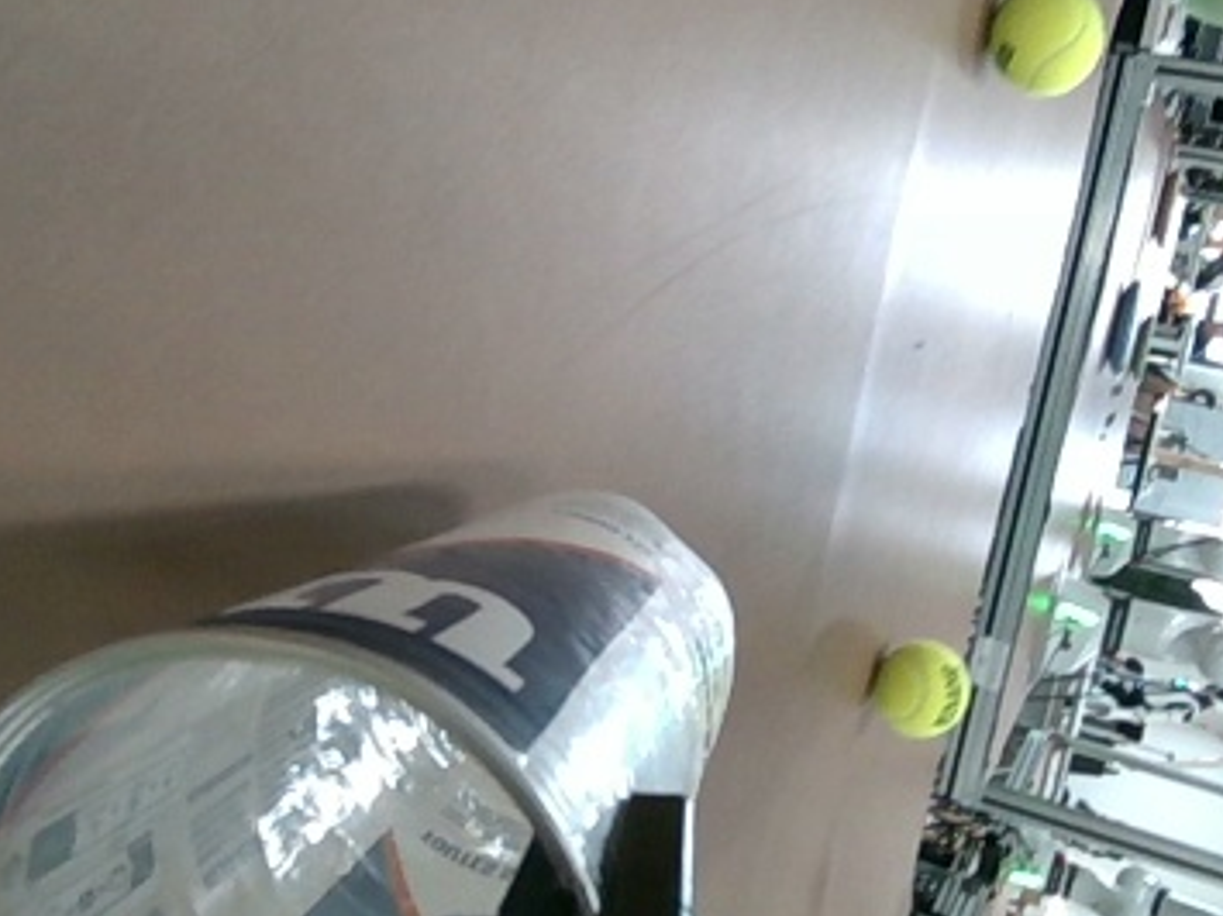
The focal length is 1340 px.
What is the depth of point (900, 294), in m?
0.740
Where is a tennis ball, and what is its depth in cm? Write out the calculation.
Location: (1045, 36)
Endpoints: (990, 37), (1107, 37)
Apparent size = 1107 - 990 = 117 px
True size ≈ 7.0 cm
Depth = focal length * true size / apparent size = 1340 * 7.0 / 117 = 80.2 cm
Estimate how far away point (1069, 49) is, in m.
0.775
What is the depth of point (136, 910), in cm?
16.6
